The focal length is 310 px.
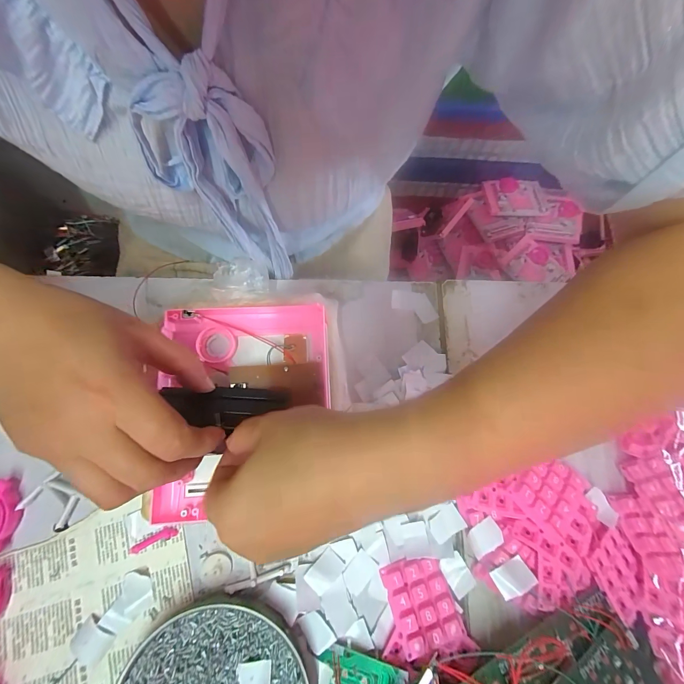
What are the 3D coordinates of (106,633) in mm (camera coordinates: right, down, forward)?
(-180, 222, 239)

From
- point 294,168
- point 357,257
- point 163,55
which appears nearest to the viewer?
point 163,55

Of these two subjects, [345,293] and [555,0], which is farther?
[345,293]

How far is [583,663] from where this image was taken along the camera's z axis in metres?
0.23

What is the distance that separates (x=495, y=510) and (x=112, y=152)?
0.38 meters

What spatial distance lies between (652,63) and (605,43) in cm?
2.0

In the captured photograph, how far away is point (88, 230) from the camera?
698 mm

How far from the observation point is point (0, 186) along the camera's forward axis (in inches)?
25.14

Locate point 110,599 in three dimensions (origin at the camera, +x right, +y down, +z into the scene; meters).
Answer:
(-0.182, 0.202, 0.246)

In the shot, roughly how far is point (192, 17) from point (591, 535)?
43.0cm

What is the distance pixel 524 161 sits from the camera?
2.640 feet

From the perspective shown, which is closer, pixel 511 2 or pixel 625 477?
pixel 511 2

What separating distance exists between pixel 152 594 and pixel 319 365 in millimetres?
225

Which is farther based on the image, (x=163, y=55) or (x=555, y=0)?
(x=163, y=55)

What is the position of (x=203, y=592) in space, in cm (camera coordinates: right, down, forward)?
(-11.1, 20.2, 25.2)

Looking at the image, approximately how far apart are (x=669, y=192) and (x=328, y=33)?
0.541 ft

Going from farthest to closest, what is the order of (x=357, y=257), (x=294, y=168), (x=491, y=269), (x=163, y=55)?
(x=491, y=269)
(x=357, y=257)
(x=294, y=168)
(x=163, y=55)

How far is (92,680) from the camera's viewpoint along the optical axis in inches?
9.24

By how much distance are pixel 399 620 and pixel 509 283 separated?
0.32m

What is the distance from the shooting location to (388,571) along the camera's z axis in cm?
26.0

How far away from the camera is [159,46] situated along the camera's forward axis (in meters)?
0.15

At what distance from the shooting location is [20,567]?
0.25m

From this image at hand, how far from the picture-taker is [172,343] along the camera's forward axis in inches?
7.92
